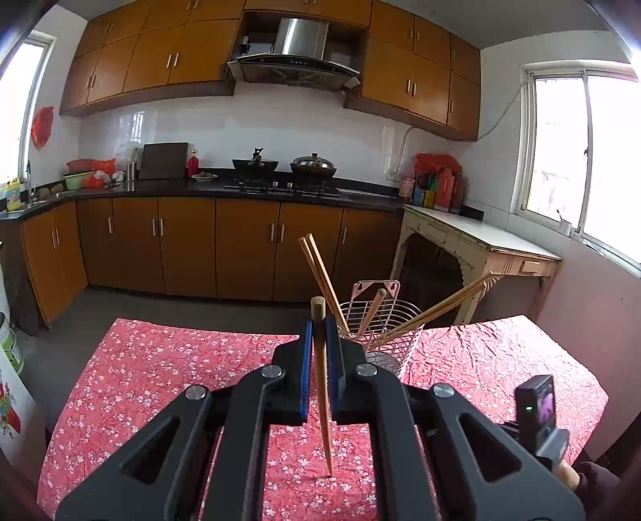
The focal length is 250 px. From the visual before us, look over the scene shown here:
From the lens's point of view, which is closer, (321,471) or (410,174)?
(321,471)

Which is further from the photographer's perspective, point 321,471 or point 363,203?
point 363,203

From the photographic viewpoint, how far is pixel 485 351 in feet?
1.570

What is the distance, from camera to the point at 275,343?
447 mm

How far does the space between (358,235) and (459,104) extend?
1.423 metres

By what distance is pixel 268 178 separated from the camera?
5.095ft

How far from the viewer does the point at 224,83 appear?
1237 millimetres

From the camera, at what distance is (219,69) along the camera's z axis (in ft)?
3.702

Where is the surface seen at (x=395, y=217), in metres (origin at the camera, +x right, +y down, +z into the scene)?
(0.490, -0.278, 1.539)

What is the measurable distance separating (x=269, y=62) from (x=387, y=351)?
160.7cm

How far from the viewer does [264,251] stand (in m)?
1.471

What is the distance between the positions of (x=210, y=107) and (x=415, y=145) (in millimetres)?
1755

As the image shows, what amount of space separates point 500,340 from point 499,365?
0.409 feet

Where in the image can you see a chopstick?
(321,385)

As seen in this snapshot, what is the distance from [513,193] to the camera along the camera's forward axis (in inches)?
52.40

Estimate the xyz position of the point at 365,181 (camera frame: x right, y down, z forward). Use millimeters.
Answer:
(386, -662, 1983)

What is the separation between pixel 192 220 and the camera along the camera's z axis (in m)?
1.303

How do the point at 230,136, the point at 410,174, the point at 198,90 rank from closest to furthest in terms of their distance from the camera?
the point at 198,90 → the point at 230,136 → the point at 410,174
